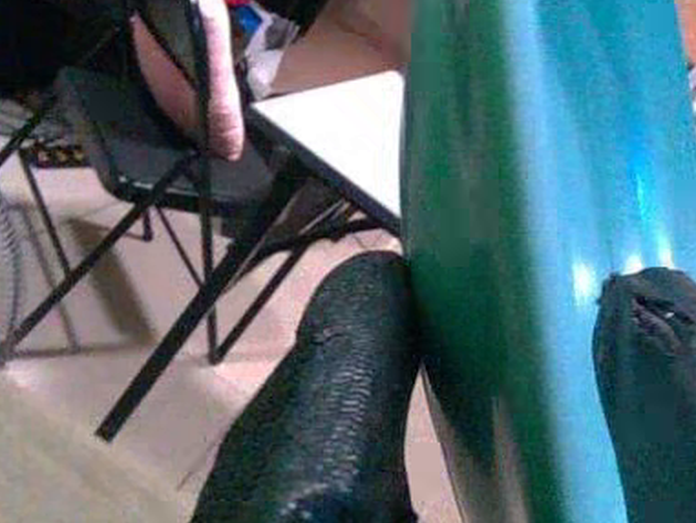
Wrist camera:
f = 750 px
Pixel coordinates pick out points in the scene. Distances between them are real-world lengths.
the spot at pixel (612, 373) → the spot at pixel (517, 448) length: 1.3 cm.
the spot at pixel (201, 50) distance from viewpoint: 96.9 cm.
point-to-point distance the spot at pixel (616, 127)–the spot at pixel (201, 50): 85.2 cm.
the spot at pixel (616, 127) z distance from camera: 19.1 cm.
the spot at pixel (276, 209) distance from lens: 82.4 cm.
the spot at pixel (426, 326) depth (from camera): 8.6 cm.
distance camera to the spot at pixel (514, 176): 6.7 cm.
